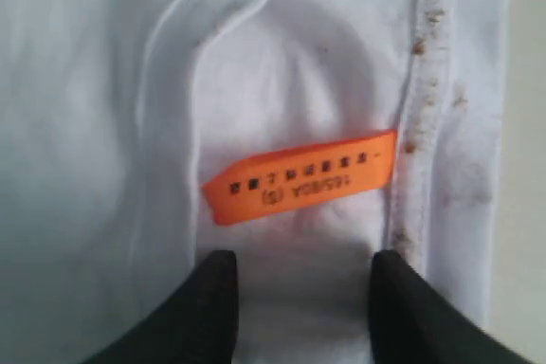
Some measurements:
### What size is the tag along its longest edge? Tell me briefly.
Tip to tip, the tag measures about 5 cm.

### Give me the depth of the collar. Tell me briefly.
Looking through the camera, the collar is about 12 cm away.

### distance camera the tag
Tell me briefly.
The range from the camera to the tag is 11 cm.

